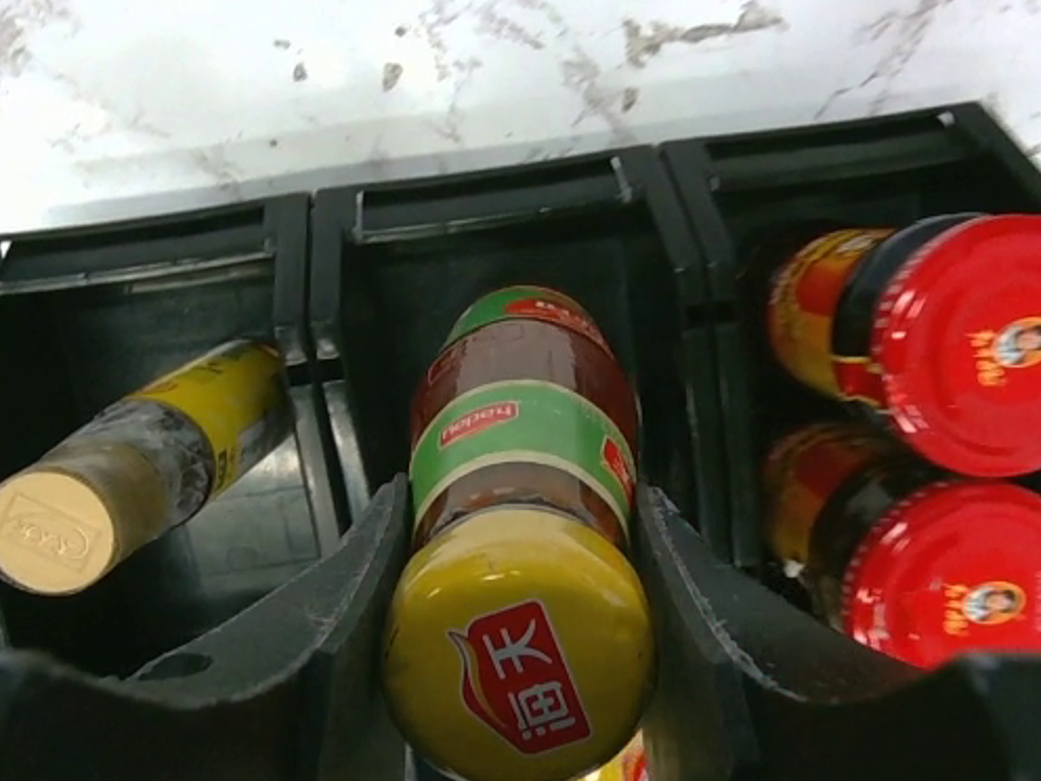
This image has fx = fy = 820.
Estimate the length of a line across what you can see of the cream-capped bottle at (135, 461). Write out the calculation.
Real span ≈ 3.6 cm
Endpoints: (101, 411), (179, 526)
Span in the image = sqrt((179 - 101)^2 + (526 - 411)^2) = 139 px
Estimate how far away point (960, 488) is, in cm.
21.1
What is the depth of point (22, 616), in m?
0.266
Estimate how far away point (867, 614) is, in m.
0.213
